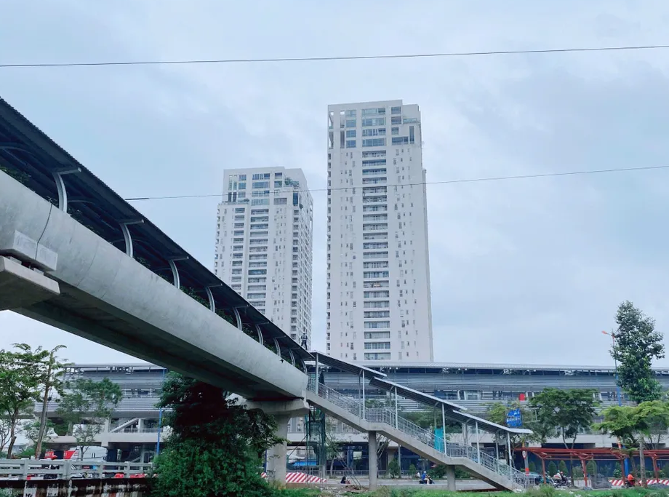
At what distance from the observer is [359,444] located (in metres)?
66.8

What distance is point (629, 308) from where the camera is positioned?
43.2 metres

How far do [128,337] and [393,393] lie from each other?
19255 millimetres

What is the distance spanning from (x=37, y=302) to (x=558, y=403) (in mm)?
44179

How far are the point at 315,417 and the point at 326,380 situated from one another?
94.1 feet

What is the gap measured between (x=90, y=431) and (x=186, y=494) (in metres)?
36.2

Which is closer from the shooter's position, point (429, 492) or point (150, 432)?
point (429, 492)

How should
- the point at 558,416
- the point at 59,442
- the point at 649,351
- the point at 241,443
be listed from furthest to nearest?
1. the point at 59,442
2. the point at 558,416
3. the point at 649,351
4. the point at 241,443

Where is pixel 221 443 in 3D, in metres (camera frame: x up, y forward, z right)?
(-8.00, 26.08, -4.64)

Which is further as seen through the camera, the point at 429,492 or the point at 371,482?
the point at 371,482

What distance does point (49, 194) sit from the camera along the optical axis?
18.0 metres

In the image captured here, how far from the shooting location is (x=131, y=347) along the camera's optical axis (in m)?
22.7

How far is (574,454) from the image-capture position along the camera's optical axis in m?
41.3

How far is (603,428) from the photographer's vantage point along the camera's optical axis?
3991 centimetres

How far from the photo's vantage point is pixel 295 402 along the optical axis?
35.9 m

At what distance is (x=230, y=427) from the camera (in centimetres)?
2634

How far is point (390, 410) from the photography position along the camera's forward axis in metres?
35.0

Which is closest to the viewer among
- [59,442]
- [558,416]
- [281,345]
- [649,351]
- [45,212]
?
[45,212]

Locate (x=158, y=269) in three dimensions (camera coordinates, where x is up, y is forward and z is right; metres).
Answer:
(-0.77, 23.15, -6.35)

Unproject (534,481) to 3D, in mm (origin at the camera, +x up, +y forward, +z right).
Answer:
(-12945, 35319, 11092)

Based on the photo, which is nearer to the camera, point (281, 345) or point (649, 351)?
point (281, 345)

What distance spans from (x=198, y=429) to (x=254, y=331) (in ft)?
20.5

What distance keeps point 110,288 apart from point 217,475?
446 inches
